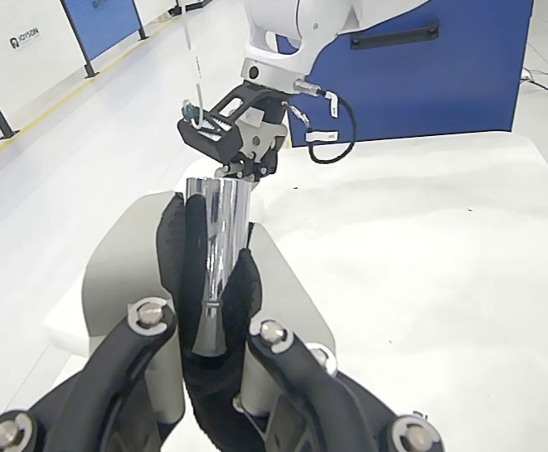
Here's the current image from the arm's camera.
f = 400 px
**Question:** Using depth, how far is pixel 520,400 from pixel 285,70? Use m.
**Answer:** 0.381 m

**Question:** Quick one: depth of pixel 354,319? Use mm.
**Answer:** 448 mm

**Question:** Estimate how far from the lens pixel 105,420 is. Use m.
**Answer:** 0.067 m

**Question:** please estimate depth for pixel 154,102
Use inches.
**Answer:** 119.7 in

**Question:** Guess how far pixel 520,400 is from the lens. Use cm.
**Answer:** 35.5 cm

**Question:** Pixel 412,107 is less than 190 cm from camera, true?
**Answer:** yes

